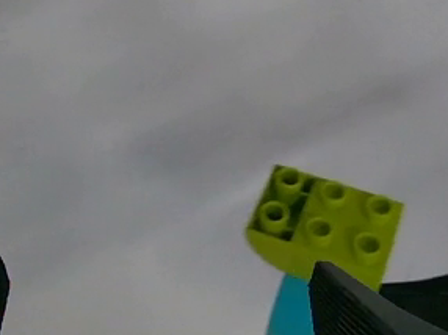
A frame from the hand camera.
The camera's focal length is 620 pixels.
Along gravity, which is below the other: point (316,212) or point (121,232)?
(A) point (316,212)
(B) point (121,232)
B
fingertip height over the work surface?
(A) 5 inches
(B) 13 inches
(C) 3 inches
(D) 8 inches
D
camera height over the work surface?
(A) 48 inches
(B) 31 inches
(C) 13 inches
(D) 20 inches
C
